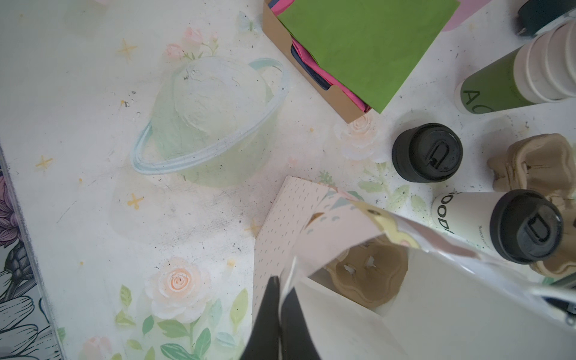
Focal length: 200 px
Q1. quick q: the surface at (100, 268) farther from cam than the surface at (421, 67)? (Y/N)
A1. N

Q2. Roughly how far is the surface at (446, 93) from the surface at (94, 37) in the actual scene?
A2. about 59.0cm

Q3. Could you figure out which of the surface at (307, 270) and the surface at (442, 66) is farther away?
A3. the surface at (442, 66)

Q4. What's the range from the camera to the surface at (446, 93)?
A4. about 36.7cm

